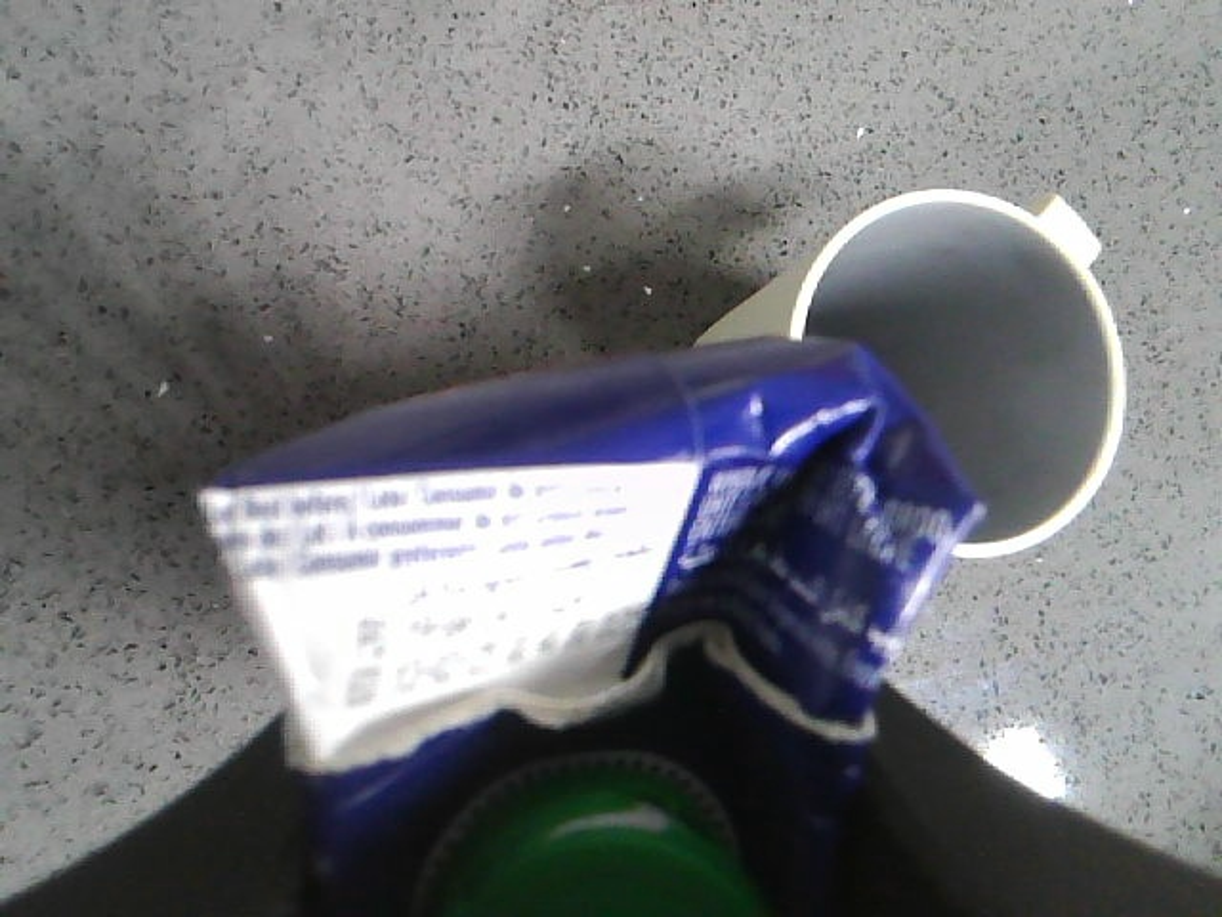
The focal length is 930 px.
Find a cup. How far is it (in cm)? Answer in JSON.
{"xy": [969, 291], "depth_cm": 24.1}
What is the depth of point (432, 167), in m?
0.296
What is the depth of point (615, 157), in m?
0.310
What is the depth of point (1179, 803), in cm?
31.6
